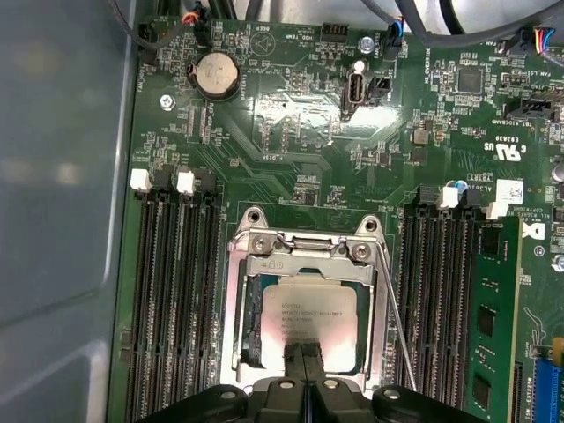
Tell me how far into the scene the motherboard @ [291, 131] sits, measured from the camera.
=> 169 mm
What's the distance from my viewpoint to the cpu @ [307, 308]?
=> 157 mm
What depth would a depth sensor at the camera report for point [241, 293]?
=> 164 mm
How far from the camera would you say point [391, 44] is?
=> 158 mm
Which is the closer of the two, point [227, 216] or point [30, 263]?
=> point [30, 263]
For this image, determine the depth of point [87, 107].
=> 137 mm
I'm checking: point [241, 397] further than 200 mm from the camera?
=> no
